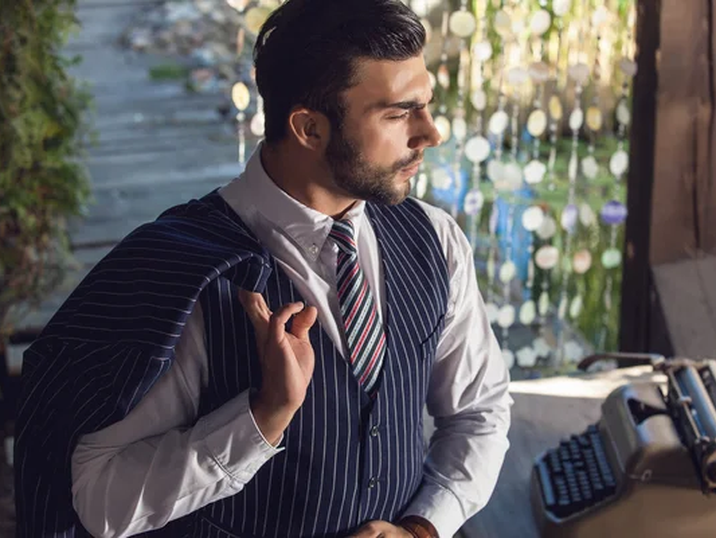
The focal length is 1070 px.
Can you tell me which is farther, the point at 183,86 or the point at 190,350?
the point at 183,86

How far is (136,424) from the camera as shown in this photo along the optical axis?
1.32 meters

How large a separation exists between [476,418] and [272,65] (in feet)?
1.99

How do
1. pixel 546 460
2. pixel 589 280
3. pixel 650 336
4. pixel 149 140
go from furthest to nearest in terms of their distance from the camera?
pixel 149 140
pixel 589 280
pixel 650 336
pixel 546 460

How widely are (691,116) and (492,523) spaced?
1.09m

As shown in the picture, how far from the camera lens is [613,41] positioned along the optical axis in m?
3.68

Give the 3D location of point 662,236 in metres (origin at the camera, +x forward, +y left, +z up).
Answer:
(2.51, -0.72, 0.08)

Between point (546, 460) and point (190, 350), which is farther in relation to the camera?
point (546, 460)

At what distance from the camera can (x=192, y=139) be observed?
18.1 ft

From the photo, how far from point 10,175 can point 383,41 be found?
2.18 meters

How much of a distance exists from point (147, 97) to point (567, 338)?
300cm

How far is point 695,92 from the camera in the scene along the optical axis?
242 centimetres

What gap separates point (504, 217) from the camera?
4140 mm

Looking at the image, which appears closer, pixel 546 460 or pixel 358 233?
pixel 358 233

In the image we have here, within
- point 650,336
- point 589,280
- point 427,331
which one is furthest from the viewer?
point 589,280

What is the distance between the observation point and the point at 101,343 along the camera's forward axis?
1.32 metres

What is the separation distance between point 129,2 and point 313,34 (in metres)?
6.42

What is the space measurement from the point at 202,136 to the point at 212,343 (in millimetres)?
4315

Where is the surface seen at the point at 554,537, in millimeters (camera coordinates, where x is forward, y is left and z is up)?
(1791, -328, -448)

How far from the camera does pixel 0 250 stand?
343cm

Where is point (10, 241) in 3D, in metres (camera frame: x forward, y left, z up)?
(3.43, 1.10, 0.09)

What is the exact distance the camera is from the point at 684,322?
2.49 m

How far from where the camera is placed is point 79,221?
185 inches
